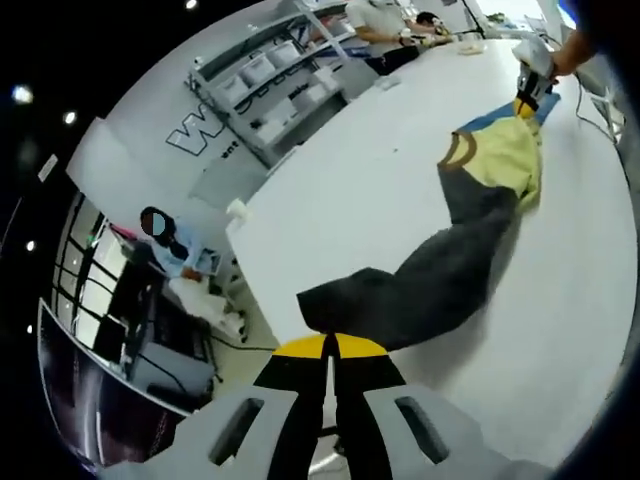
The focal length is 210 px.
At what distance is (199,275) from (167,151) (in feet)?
5.041

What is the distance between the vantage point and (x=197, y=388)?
4.359 feet

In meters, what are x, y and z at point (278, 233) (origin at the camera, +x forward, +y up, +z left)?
(0.561, 0.017, 0.122)

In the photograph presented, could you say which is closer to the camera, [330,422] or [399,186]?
[330,422]

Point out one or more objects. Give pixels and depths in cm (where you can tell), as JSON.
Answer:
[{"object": "dark grey sleeve", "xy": [415, 296]}, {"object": "round white tabletop", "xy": [360, 190], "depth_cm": 45.3}]

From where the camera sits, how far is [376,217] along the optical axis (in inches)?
14.87

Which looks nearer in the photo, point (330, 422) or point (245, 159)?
point (330, 422)

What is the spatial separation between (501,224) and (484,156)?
0.191 meters

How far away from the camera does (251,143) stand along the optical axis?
214.5cm

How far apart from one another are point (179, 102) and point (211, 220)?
1.526m

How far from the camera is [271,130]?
1838 millimetres

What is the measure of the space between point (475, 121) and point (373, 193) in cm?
32.7

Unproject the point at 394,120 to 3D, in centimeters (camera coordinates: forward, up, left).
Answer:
(57.0, 37.6, -22.2)

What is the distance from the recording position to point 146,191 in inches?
67.50

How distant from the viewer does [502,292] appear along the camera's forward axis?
0.583ft

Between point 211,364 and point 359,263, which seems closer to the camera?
point 359,263

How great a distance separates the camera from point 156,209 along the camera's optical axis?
1334 millimetres

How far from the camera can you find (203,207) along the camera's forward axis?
218.2 cm
